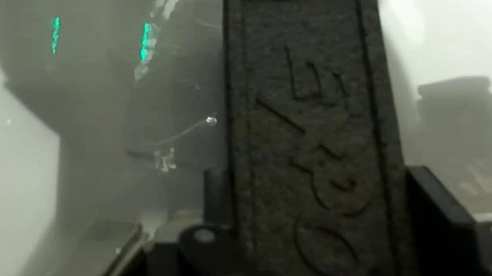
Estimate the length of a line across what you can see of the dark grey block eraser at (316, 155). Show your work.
True size ≈ 4.9 cm
Edge pixels: (229, 170), (399, 142)
Size in the image = √((399 − 229)² + (170 − 142)²) = 172 px
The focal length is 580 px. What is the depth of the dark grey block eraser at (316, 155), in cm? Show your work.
Distance from the camera = focal length × true size ÷ size in the image = 580 × 4.9 ÷ 172 = 16.5 cm
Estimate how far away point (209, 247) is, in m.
0.118
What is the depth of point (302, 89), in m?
0.170
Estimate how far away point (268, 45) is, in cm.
17.7
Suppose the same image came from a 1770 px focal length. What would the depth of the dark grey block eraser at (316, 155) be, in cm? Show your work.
Distance from the camera = focal length × true size ÷ size in the image = 1770 × 4.9 ÷ 172 = 50.4 cm
